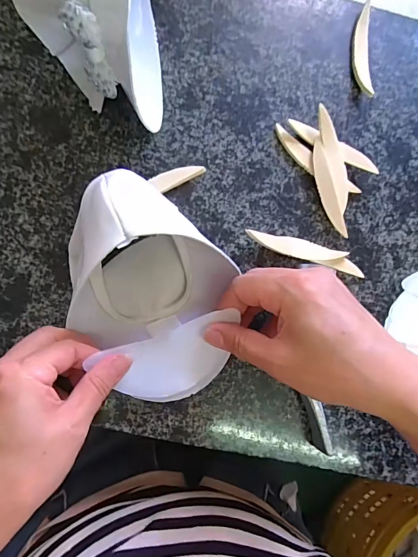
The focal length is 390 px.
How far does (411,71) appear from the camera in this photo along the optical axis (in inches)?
14.15

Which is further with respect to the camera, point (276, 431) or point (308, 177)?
point (308, 177)

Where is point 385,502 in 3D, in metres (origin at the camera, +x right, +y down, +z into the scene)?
(0.411, 0.526, 0.877)

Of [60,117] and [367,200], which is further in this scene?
[367,200]

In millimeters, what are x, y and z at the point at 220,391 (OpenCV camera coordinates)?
(9, 91, 300)

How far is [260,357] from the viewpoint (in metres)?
0.242

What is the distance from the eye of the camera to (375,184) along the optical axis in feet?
1.122

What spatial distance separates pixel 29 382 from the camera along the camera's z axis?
0.209 meters

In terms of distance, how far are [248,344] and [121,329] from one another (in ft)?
0.324

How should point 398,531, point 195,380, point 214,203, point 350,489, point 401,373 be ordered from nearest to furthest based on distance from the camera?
point 401,373, point 195,380, point 214,203, point 398,531, point 350,489

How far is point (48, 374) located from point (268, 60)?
298mm

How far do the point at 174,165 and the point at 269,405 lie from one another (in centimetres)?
20.5

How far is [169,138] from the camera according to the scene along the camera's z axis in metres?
0.319

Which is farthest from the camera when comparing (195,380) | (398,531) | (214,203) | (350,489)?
(350,489)

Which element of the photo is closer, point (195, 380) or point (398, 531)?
point (195, 380)

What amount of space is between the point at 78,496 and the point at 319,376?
279 mm

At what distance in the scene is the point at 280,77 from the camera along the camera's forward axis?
34.0cm

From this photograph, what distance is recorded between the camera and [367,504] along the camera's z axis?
916 millimetres

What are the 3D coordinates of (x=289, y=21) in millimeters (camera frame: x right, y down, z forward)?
(64, -206, 347)

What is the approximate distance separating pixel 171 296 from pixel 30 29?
0.748 feet

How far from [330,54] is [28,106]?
0.808 feet

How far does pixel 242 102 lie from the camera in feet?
1.092

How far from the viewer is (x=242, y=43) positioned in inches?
13.32
